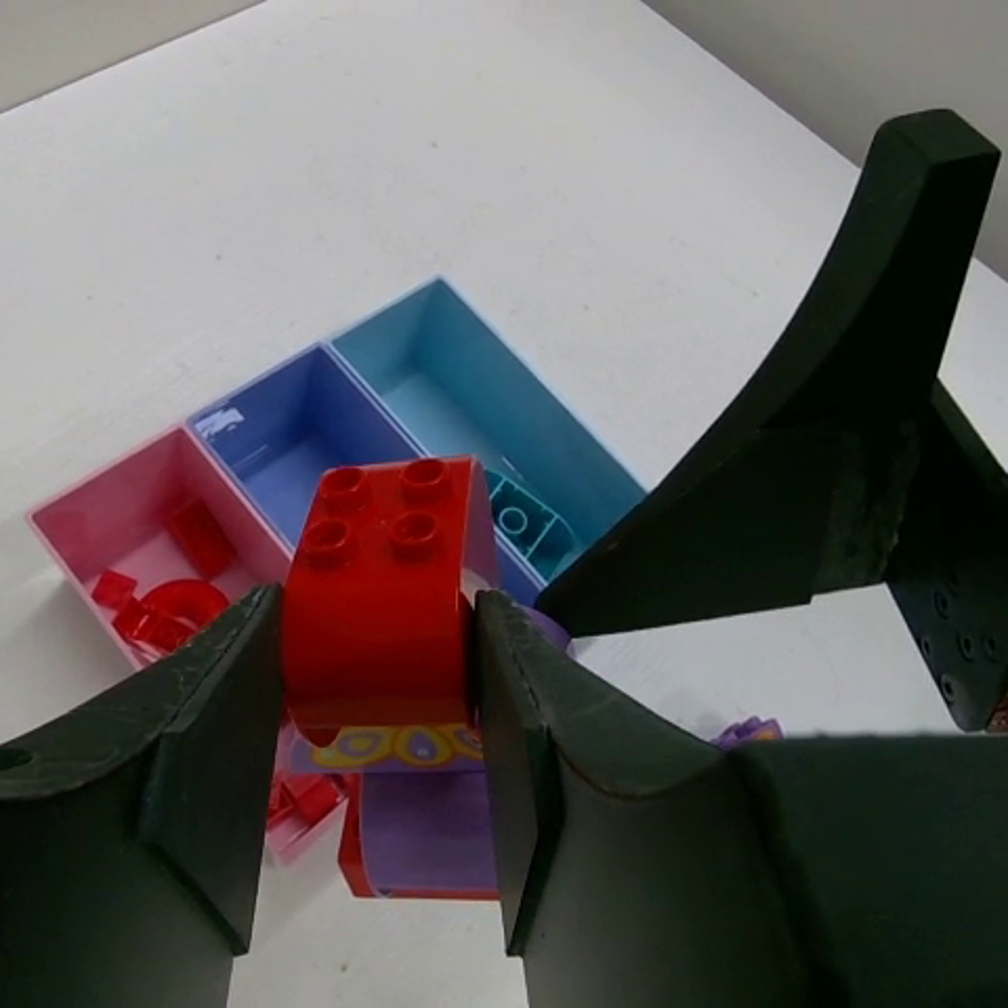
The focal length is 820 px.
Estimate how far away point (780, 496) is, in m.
0.163
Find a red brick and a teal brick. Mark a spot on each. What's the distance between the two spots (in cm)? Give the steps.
Red brick: at (383, 557), depth ≈ 14.4 cm
Teal brick: at (530, 515), depth ≈ 39.0 cm
Gap in the image plane ≈ 6.2 cm
Depth gap = 39.0 − 14.4 = 24.6 cm
Distance = √(gap in the image plane² + depth gap²) = √(6.2² + 24.6²) = 25.4 cm
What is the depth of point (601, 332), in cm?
50.2
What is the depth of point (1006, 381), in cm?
55.0
